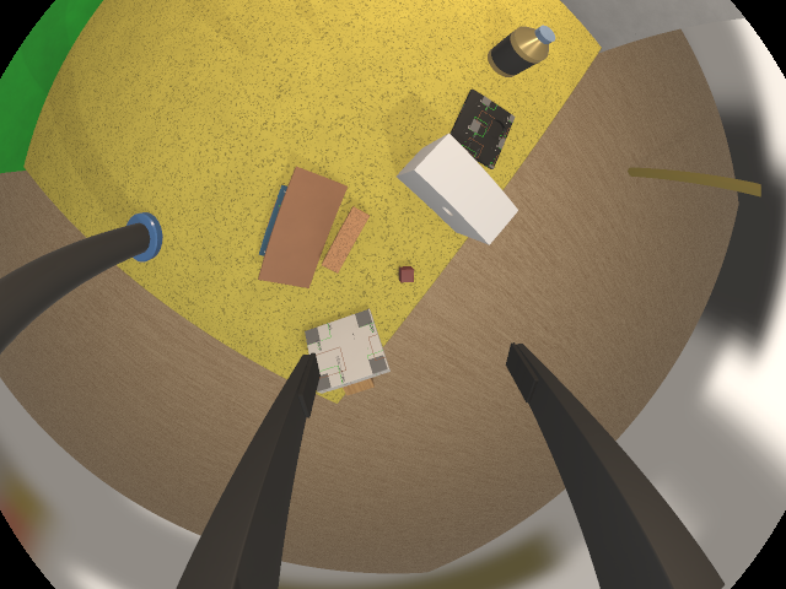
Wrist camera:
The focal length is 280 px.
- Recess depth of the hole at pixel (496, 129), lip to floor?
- Roughly 0.8 cm.
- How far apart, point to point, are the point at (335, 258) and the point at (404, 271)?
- Roughly 11.2 cm.
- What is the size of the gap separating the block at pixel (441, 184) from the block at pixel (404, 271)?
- Roughly 9.5 cm.
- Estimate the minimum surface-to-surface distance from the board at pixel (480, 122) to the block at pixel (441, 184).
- Roughly 3.5 cm.
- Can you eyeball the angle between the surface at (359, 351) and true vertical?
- Roughly 38°.
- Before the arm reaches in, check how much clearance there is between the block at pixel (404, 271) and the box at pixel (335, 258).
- Roughly 8.7 cm.
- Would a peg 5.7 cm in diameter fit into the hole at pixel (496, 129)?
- No.
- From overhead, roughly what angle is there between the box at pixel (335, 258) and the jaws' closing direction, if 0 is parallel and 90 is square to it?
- Roughly 58°.
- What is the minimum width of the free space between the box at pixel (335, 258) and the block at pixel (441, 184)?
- Roughly 7.5 cm.
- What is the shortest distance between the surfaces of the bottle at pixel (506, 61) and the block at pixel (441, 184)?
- Roughly 22.0 cm.
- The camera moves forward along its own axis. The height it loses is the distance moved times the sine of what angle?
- Roughly 68°.
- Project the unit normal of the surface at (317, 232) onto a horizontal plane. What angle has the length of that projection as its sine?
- Roughly 26°.
